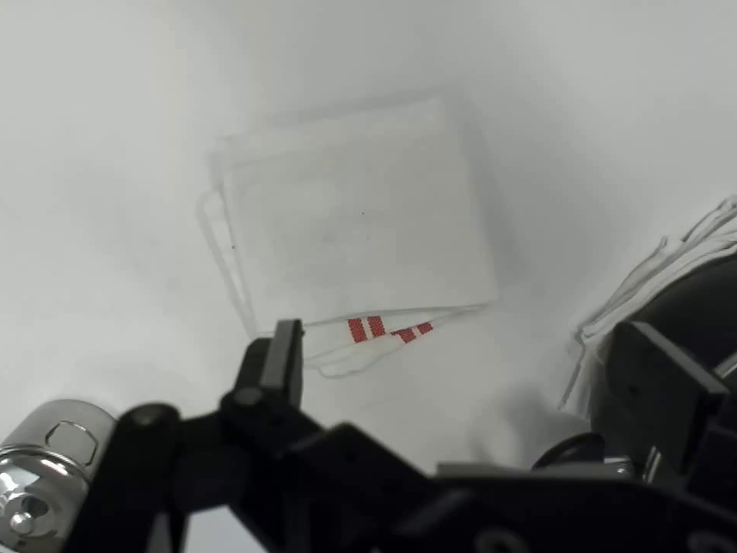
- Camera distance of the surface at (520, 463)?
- around 45.9 centimetres
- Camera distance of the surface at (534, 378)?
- around 43.6 centimetres
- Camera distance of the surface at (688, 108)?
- around 37.7 centimetres
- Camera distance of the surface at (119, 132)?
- around 37.5 centimetres
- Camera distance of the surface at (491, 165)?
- around 38.6 centimetres
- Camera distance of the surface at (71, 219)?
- around 39.4 centimetres
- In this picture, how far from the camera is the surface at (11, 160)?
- around 38.2 centimetres
